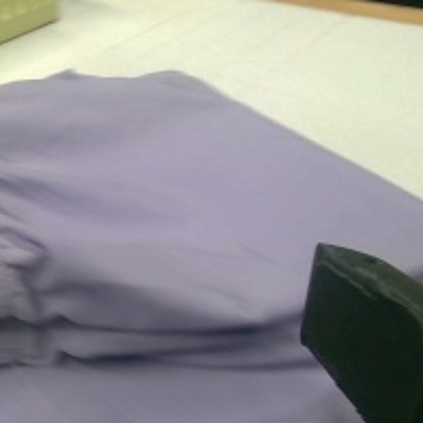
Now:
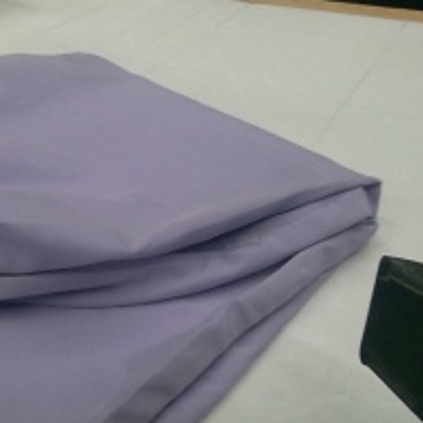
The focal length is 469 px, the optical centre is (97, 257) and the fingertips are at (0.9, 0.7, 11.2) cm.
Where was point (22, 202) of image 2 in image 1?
[136, 255]
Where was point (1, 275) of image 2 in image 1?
[113, 331]
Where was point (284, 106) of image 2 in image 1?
[396, 142]
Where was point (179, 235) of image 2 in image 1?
[302, 303]
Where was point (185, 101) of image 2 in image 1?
[291, 136]
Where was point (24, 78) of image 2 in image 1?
[123, 104]
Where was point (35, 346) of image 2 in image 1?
[144, 406]
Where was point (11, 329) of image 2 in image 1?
[119, 384]
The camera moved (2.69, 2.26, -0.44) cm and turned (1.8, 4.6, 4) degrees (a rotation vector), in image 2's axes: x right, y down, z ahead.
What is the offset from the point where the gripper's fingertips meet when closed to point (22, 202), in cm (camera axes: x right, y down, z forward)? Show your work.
In image 1: (136, 255)
Lens distortion: small
Corrected for the turn = (136, 255) rotated by (-1.8, -4.6, -4) degrees = (99, 268)
Disparity in x = 99 - 22 = 77 px
Pixels from centre = 99 - 97 = 2 px
Depth = (focal length * move right - pixels from centre * move ahead) / disparity = (469 * 2.69 - 2 * (-0.44)) / 77 = (1261.61 - (-0.88)) / 77 = 1262.49 / 77 = 16.4 cm
Right of the camera = (x - centre x) * depth / focal length = (22 - 97) * 16.4 / 469 = -2.6 cm
Down from the camera = (y - centre y) * depth / focal length = (202 - 257) * 16.4 / 469 = -1.9 cm
Offset = (right, down, depth) - fingertips = (-2.6, -1.9, 16.4) - (0.9, 0.7, 11.2) = (-3.5, -2.6, 5.2) cm
Is that point where the fingertips would close? no
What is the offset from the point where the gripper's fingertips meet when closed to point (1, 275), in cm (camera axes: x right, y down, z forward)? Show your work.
In image 1: (113, 331)
Lens distortion: small
Corrected for the turn = (113, 331) rotated by (-1.8, -4.6, -4) degrees = (81, 346)
Disparity in x = 81 - 1 = 80 px
Pixels from centre = 81 - 97 = -16 px
Depth = (focal length * move right - pixels from centre * move ahead) / disparity = (469 * 2.69 - (-16) * (-0.44)) / 80 = (1261.61 - 7.04) / 80 = 1254.57 / 80 = 15.7 cm
Right of the camera = (x - centre x) * depth / focal length = (1 - 97) * 15.7 / 469 = -3.2 cm
Down from the camera = (y - centre y) * depth / focal length = (275 - 257) * 15.7 / 469 = 0.6 cm
Offset = (right, down, depth) - fingertips = (-3.2, 0.6, 15.7) - (0.9, 0.7, 11.2) = (-4.1, -0.1, 4.5) cm
Is that point where the fingertips would close? no
